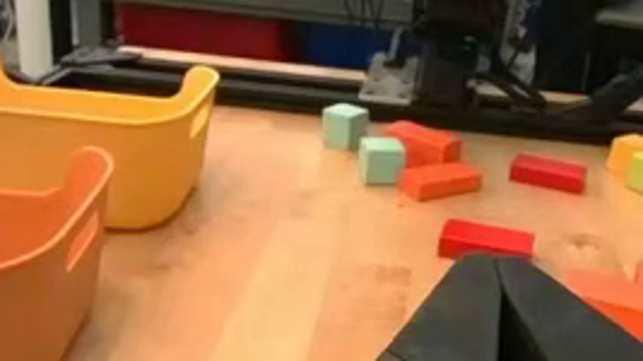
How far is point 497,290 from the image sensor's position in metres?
0.090

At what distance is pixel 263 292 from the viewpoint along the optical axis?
424 mm

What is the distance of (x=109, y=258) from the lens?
0.450 metres

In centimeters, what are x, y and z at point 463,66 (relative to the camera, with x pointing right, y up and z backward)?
(13.1, 10.5, -70.2)

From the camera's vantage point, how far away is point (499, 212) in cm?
53.0

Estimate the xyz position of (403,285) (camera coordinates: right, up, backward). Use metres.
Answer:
(0.047, -0.058, -0.435)

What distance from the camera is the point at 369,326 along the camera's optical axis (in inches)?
15.72

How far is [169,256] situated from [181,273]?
0.020m

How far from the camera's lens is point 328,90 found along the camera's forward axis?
2.450ft

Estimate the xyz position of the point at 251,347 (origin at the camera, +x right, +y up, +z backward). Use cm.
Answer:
(-3.2, -8.0, -38.3)

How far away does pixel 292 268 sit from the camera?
0.448m

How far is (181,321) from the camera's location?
1.311ft

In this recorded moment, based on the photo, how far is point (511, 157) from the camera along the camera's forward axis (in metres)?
0.633
